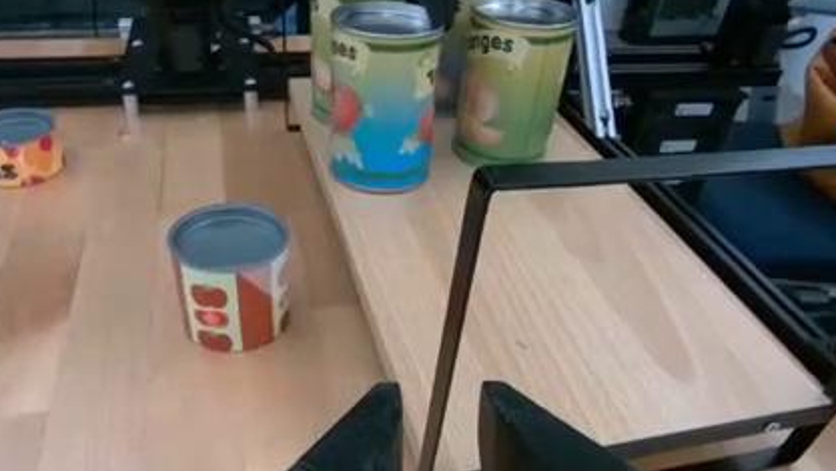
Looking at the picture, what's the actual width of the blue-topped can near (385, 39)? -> 5.9 cm
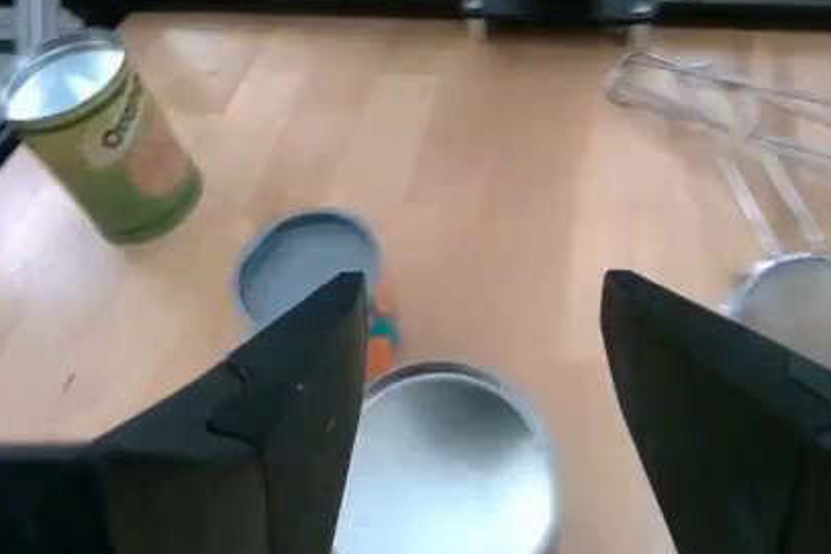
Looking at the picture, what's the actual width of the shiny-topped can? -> 6.2 cm
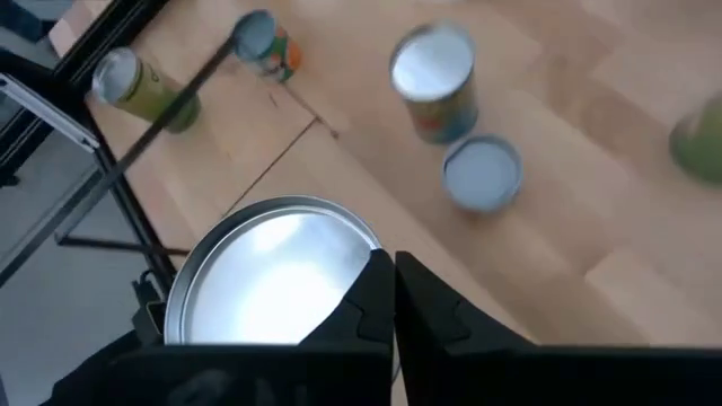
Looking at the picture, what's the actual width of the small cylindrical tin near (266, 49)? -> 5.5 cm
